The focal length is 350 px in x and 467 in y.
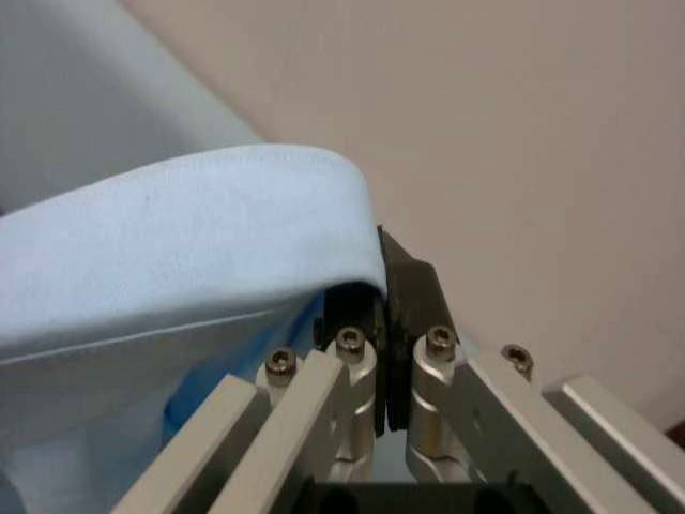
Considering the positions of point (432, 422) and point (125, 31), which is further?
point (125, 31)

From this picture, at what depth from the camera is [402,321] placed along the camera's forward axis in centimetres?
9.7

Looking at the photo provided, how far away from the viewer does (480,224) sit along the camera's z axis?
0.517 m

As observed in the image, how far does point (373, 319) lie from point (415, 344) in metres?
0.015

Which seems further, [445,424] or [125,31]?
[125,31]

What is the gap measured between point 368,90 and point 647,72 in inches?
13.21

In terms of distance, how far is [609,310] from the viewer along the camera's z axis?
1.603ft

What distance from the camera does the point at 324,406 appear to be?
7.1 cm

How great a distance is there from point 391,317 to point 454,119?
0.441m

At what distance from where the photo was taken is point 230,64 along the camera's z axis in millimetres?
583

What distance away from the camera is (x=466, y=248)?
535 millimetres

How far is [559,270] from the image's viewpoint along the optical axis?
49.6cm

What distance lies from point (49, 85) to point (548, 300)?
2.793 ft

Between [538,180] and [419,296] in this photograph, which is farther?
[538,180]

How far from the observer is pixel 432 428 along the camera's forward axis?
0.296 feet

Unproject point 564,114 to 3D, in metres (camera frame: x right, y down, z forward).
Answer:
(0.287, -0.138, 0.438)

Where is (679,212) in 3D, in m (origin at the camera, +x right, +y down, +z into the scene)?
(0.422, -0.043, 0.426)
